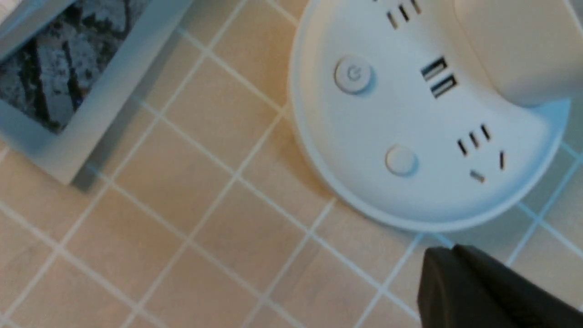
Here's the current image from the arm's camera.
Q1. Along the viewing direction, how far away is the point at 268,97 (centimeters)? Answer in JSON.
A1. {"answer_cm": 21.0}

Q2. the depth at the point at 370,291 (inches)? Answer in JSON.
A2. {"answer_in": 8.5}

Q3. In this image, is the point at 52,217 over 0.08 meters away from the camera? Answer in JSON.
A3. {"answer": true}

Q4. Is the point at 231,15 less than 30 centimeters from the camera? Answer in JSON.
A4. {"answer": true}

